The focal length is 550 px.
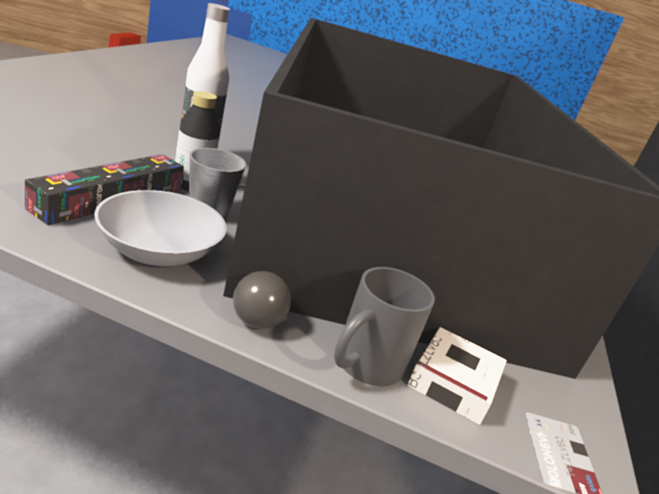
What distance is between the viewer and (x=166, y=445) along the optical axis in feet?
3.952

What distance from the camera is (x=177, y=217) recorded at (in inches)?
26.32

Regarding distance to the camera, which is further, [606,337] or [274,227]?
[606,337]

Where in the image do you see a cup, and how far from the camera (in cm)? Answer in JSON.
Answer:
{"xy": [213, 180], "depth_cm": 67.6}

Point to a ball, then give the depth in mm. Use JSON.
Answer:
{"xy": [262, 300], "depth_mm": 520}

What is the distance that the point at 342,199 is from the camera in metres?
0.527

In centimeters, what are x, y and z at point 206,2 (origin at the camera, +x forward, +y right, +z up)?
(182.1, -40.4, 80.1)

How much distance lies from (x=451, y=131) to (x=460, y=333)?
59.6 centimetres

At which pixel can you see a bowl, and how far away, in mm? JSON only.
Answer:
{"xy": [160, 226], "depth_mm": 660}

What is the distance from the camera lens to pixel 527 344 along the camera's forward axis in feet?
1.966

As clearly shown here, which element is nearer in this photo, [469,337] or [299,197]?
[299,197]

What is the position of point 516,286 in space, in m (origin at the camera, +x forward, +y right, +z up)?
(0.566, 0.191, -0.041)

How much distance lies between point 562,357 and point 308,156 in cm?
35.5

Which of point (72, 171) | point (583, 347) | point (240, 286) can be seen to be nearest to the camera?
point (240, 286)

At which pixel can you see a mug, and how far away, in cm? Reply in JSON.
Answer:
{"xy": [383, 326], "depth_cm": 49.3}

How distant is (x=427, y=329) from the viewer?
0.595m

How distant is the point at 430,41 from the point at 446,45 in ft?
0.158

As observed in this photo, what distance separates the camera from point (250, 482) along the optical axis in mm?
1180

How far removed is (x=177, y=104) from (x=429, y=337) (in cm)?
74.0

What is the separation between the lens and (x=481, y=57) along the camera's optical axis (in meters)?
1.631

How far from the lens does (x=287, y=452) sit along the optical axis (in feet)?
4.170
